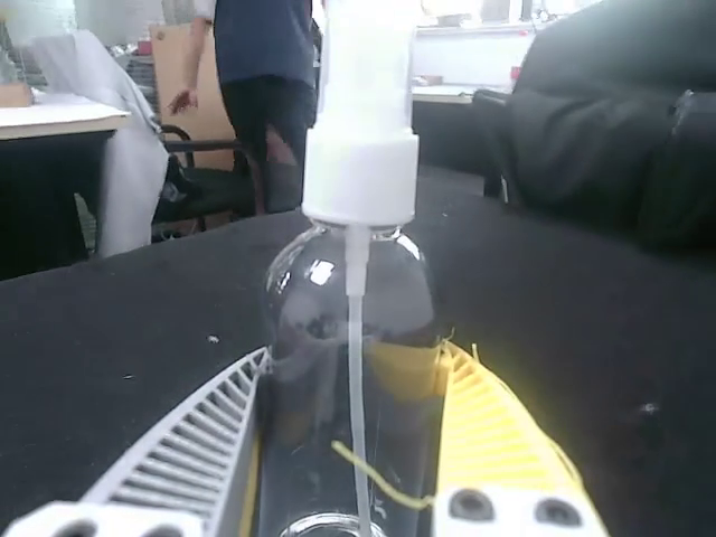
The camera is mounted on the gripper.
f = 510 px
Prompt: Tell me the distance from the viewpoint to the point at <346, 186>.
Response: roughly 9.4 centimetres

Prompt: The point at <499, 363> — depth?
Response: roughly 24.5 centimetres

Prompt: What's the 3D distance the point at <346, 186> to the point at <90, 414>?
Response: roughly 17.8 centimetres

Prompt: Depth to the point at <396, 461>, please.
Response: roughly 10.5 centimetres

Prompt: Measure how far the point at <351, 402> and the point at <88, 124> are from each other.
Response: roughly 106.0 centimetres

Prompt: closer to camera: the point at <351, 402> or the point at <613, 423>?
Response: the point at <351, 402>

